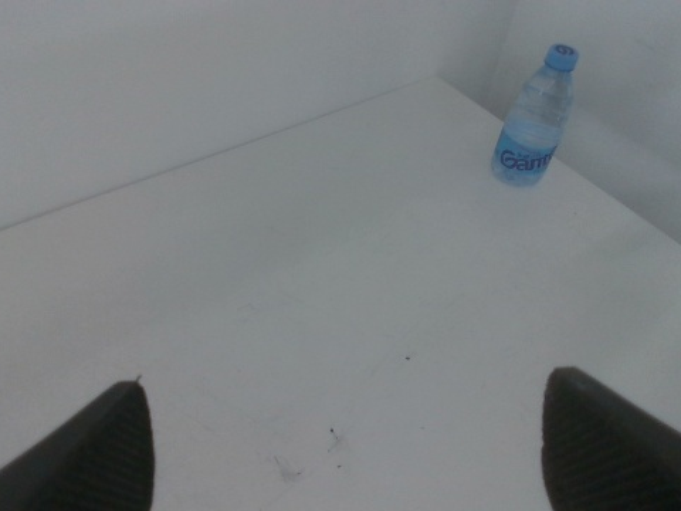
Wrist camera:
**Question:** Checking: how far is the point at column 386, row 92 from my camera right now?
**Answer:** 88.5 cm

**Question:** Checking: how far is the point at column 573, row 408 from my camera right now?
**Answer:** 10.6 cm

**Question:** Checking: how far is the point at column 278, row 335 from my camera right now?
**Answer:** 59.1 cm

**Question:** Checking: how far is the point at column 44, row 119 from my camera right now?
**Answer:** 59.6 cm

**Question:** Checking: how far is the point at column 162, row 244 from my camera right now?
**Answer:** 65.9 cm

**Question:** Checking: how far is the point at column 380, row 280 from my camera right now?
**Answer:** 64.6 cm

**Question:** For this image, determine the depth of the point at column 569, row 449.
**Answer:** 10.8 cm

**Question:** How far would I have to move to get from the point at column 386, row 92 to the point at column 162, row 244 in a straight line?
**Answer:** 39.7 cm

